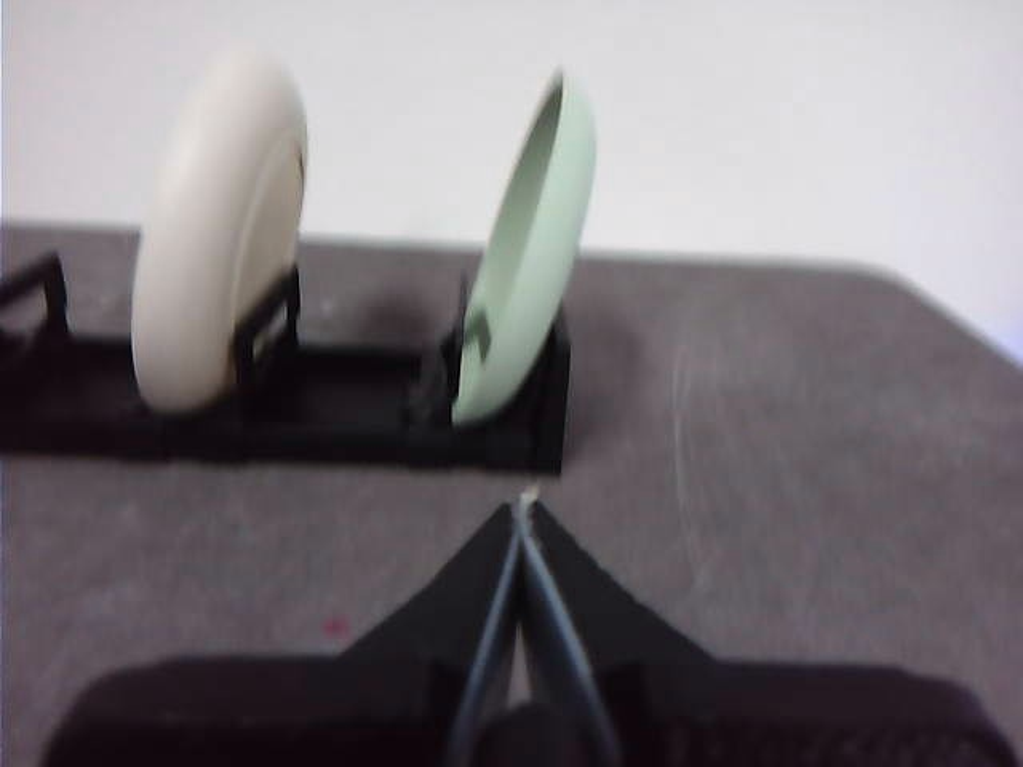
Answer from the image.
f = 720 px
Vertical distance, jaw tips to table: 0.145 meters
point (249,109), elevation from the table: 0.179 meters
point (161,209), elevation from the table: 0.144 meters
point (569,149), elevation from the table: 0.174 meters
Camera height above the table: 0.230 meters
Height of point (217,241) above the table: 0.128 meters
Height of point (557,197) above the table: 0.157 meters
